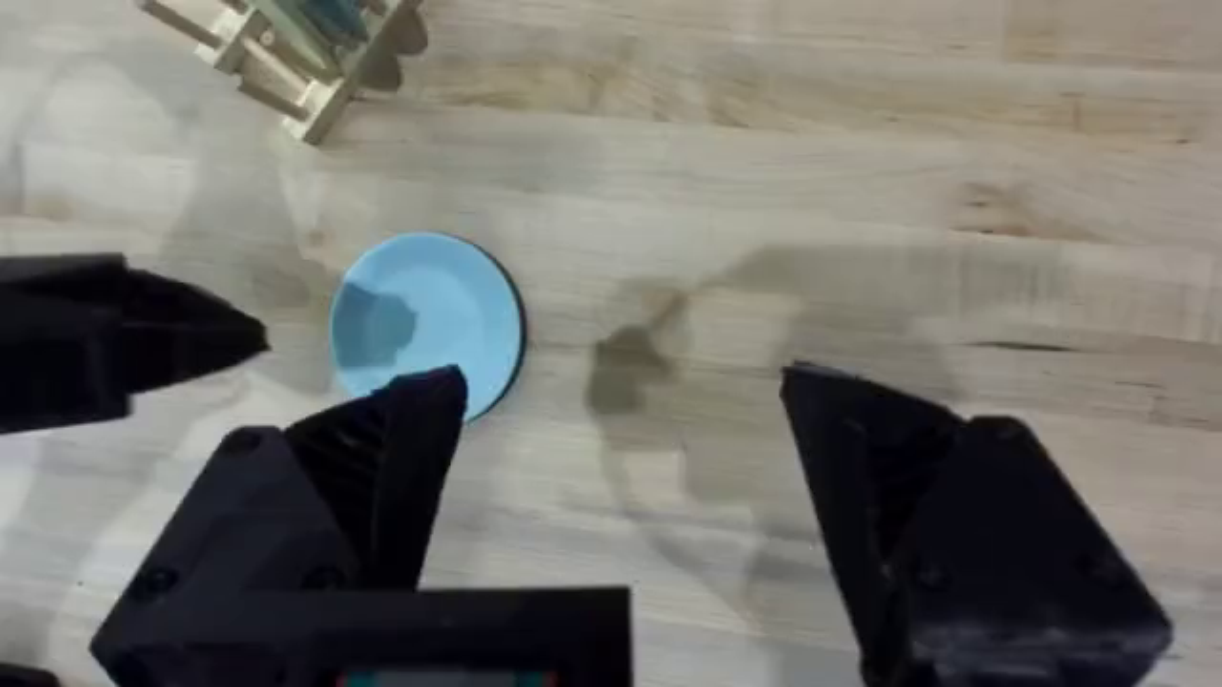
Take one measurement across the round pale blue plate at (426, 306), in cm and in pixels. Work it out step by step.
Physical size ≈ 11.5 cm
Edges: (335, 300), (523, 342)
Size in the image = sqrt((523 - 335)^2 + (342 - 300)^2) = 193 px
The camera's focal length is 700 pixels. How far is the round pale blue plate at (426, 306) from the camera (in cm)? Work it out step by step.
Distance = focal length * physical size / size in the image = 700 * 11.5 / 193 = 41.7 cm
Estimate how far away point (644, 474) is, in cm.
39.9
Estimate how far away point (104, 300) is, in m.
0.265
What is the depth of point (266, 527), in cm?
12.2
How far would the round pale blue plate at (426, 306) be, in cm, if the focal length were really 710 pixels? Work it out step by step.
Distance = focal length * physical size / size in the image = 710 * 11.5 / 193 = 42.3 cm
